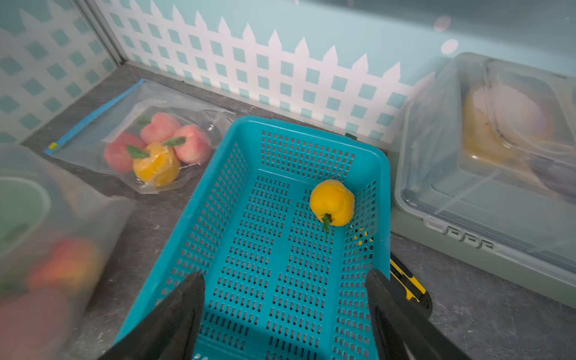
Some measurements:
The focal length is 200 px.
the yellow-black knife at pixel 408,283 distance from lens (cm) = 31.3
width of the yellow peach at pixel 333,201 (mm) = 69
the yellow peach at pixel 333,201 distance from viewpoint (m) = 0.324
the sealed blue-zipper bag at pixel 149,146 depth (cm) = 36.7
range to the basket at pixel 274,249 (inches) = 13.6
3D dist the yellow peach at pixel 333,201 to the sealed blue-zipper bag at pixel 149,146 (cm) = 33.9
